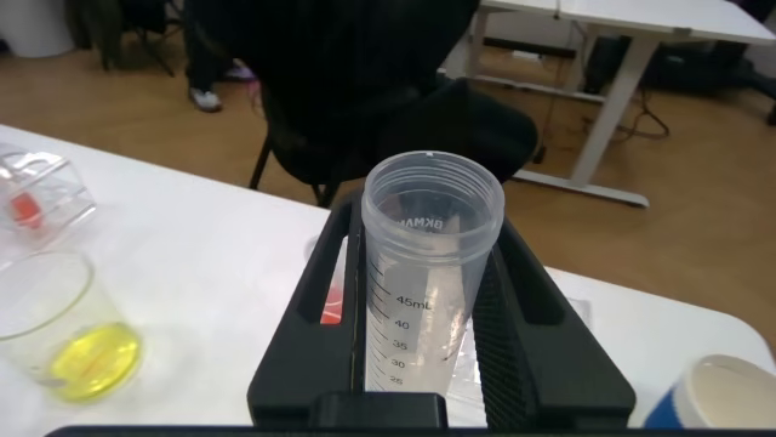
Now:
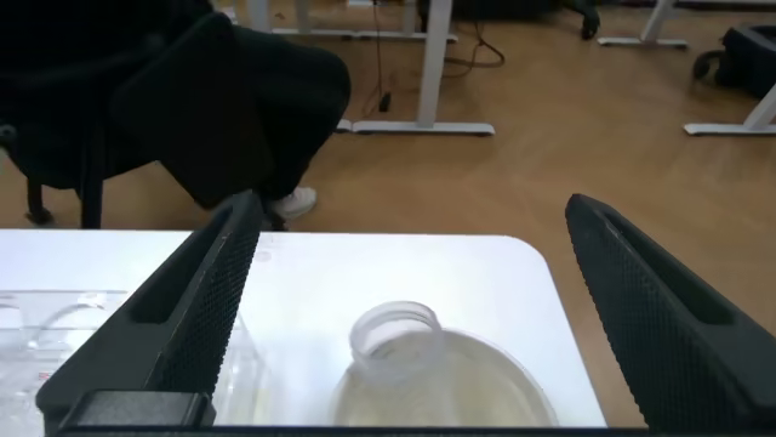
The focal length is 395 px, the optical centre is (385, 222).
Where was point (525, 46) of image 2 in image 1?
[694, 123]
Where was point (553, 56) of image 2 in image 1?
[726, 138]
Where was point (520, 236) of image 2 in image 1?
hidden
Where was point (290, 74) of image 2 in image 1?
[493, 128]
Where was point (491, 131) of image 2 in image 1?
[645, 204]
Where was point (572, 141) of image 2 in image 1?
[736, 231]
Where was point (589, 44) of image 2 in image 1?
[773, 131]
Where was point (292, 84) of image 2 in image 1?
[492, 136]
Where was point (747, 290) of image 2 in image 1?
out of view
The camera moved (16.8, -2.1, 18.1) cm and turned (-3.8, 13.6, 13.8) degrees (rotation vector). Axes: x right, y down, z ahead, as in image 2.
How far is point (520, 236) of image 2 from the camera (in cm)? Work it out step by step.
Match in image 1: hidden, so can't triangulate
Depth by eye ≈ 124.6 cm
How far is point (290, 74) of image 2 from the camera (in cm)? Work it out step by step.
Match in image 1: (493, 128)
Lens distortion: small
Without the rotation = (493, 128) rotated by (3.8, -13.6, -13.8) degrees = (371, 91)
Shift in x = 371 − 290 = 81 px
Pixels from centre = 371 − 385 = -14 px
Depth = (focal length × move right − pixels from centre × move ahead) ÷ shift = (395 × 16.8 − (-14) × 18.1) ÷ 81 = (6636 − (-253.4)) ÷ 81 = 6889.4 ÷ 81 = 85.1 cm
